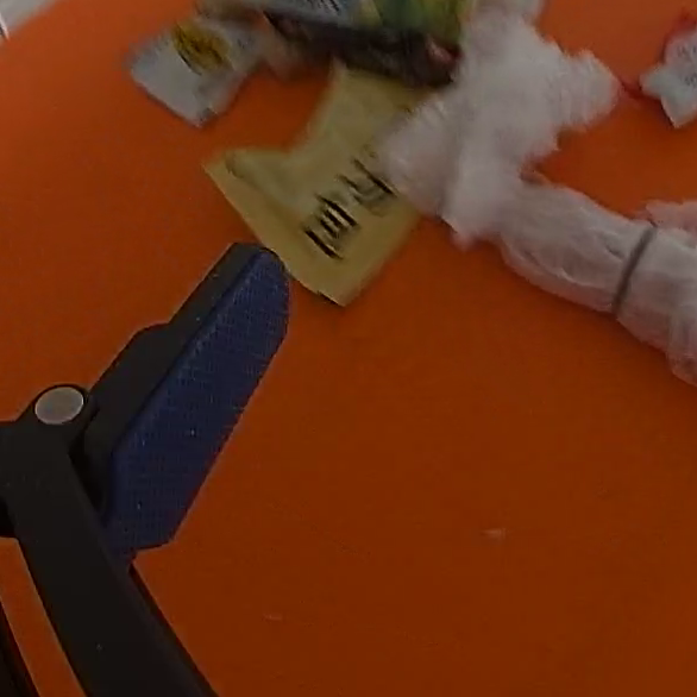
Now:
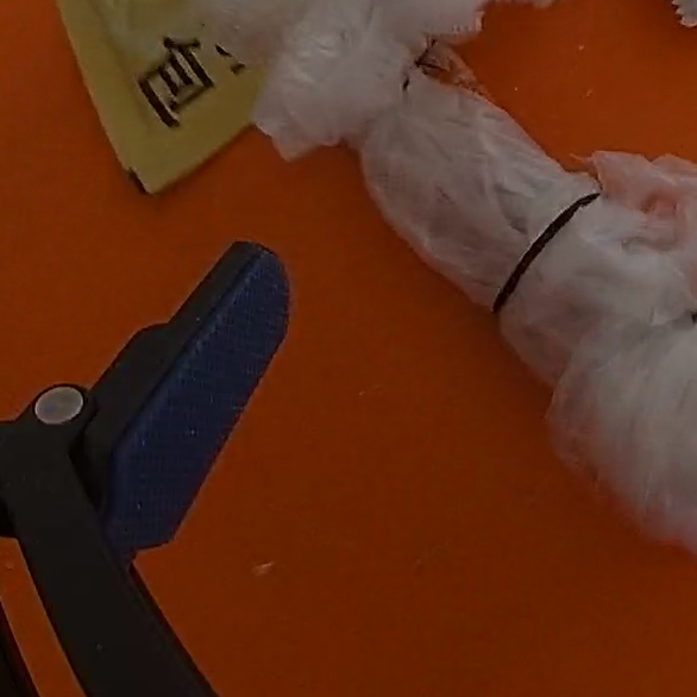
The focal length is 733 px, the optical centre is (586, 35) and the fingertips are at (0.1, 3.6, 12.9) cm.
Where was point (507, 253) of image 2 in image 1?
[614, 272]
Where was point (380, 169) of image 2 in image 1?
[520, 242]
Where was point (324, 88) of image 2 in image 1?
[476, 198]
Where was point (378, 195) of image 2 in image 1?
[520, 261]
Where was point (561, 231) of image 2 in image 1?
[645, 247]
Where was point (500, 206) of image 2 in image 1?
[602, 245]
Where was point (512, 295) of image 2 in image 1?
[624, 294]
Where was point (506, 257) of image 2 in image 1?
[614, 274]
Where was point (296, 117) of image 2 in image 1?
[469, 216]
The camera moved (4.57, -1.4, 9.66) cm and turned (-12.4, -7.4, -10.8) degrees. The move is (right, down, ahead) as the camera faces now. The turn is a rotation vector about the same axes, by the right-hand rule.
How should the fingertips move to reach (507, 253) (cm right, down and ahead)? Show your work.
Same point in image 1: (614, 272)
Lens distortion: small
Corrected for the turn = (614, 272) rotated by (12.4, 7.4, 10.8) degrees = (677, 118)
Parallax in x = 677 - 507 = 170 px
Pixels from centre = 677 - 586 = 91 px
Depth = (focal length · move right - pixels from centre · move ahead) / parallax = (733 · 4.57 - 91 · 9.66) / 170 = (3349.81 - 879.06) / 170 = 2470.75 / 170 = 14.5 cm
Right of the camera ≈ -1.6 cm
Down from the camera ≈ 4.5 cm
From the fingertips = (right, down, depth) - fingertips = (-1.6, 4.5, 14.5) - (0.1, 3.6, 12.9) = (-1.7, 0.9, 1.6) cm
Between the fingers? maybe
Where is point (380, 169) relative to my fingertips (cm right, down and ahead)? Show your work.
Same point in image 1: (520, 242)
Lens distortion: small
Corrected for the turn = (520, 242) rotated by (12.4, 7.4, 10.8) degrees = (594, 72)
Parallax in x = 594 - 380 = 214 px
Pixels from centre = 594 - 586 = 8 px
Depth = (focal length · move right - pixels from centre · move ahead) / parallax = (733 · 4.57 - 8 · 9.66) / 214 = (3349.81 - 77.28) / 214 = 3272.53 / 214 = 15.3 cm
Right of the camera ≈ -4.5 cm
Down from the camera ≈ 2.9 cm
From the fingertips = (right, down, depth) - fingertips = (-4.5, 2.9, 15.3) - (0.1, 3.6, 12.9) = (-4.6, -0.7, 2.4) cm
Between the fingers? no
